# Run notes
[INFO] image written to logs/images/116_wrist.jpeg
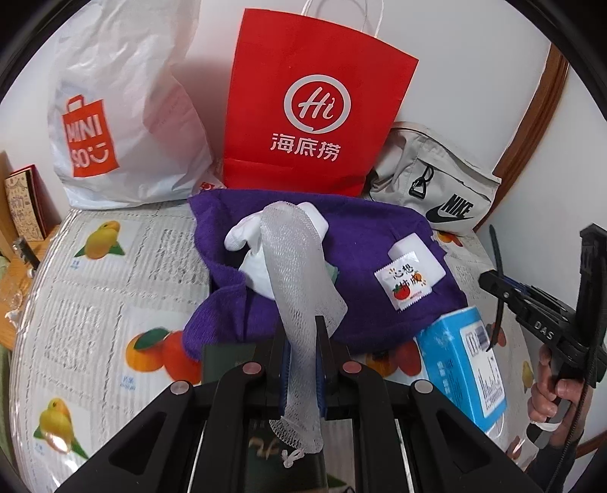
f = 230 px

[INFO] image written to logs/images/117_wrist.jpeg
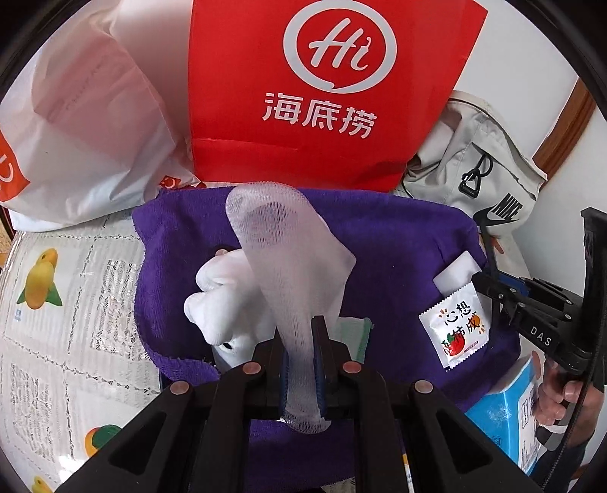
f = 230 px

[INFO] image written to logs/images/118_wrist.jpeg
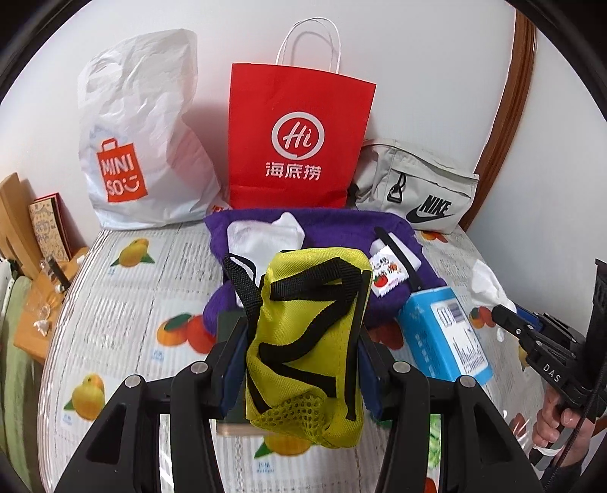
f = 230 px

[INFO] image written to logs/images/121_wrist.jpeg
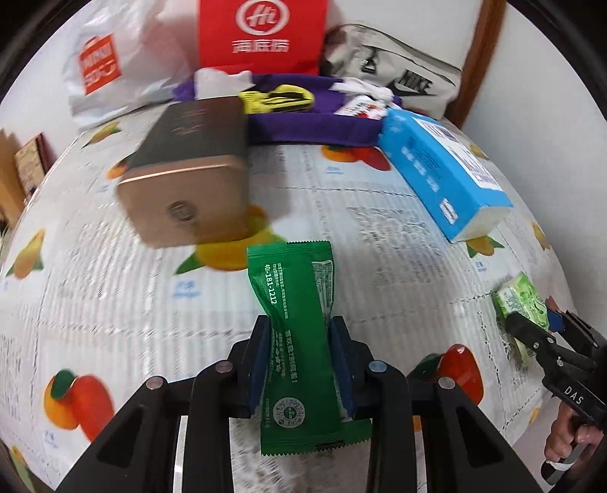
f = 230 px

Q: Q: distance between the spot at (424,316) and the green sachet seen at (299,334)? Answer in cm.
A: 9.1 cm
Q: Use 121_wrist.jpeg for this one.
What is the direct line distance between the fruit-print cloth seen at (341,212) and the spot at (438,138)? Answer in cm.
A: 13.8 cm
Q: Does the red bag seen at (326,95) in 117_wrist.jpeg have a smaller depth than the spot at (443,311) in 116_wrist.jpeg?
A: yes
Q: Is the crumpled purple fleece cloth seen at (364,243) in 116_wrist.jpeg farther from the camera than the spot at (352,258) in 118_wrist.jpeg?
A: yes
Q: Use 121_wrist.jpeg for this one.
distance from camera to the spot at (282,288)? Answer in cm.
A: 12.9 cm
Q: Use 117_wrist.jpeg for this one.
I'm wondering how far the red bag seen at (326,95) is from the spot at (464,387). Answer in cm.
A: 28.7 cm
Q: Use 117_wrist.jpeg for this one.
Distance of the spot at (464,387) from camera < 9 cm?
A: no
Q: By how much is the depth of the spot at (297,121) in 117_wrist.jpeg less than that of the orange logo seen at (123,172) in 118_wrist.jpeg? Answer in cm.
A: 7.2 cm
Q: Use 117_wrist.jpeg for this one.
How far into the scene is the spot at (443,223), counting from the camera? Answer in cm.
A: 24.7 cm
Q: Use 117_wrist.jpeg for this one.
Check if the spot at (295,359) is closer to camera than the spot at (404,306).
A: yes
